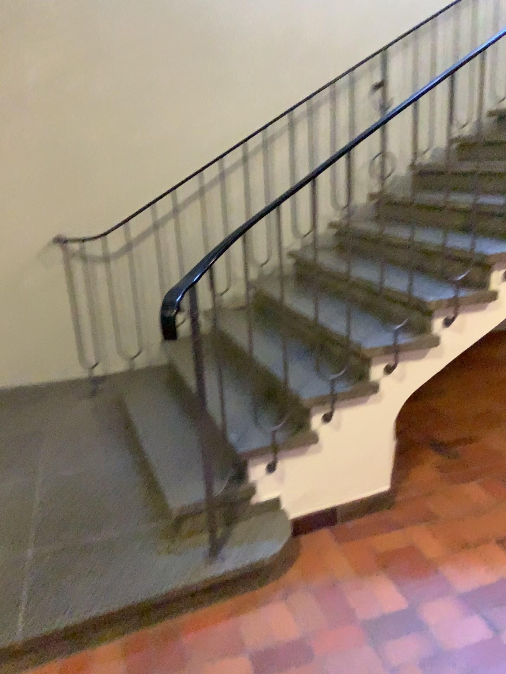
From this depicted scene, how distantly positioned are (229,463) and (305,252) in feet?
6.78

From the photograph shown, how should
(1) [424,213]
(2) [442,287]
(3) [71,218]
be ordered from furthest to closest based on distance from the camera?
(3) [71,218] → (1) [424,213] → (2) [442,287]

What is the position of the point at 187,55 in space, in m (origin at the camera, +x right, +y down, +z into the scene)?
(-0.40, -1.71, 3.51)

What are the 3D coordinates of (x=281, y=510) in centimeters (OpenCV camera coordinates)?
(13, 76, 235)

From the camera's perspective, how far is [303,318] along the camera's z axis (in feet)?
9.85

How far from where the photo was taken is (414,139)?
4086 mm

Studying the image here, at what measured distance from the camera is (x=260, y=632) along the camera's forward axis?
6.46 ft

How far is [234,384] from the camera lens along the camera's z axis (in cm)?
286

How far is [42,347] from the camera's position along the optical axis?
3.74 meters

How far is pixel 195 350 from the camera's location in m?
2.38

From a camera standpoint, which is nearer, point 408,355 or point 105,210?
point 408,355

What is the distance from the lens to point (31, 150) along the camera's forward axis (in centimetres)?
340

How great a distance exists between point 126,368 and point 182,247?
923mm

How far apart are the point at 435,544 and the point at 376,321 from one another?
97 centimetres

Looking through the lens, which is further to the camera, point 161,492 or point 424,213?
point 424,213

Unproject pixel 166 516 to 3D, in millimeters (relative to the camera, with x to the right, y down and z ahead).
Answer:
(-355, 773, 2330)

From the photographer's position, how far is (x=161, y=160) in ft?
11.9

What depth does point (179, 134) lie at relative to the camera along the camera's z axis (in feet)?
11.9

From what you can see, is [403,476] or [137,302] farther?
[137,302]

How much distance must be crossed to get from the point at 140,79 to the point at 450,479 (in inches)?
115

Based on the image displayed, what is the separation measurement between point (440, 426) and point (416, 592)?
4.66 feet

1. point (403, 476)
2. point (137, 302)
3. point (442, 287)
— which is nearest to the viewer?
point (442, 287)

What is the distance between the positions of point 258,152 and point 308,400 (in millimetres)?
2103
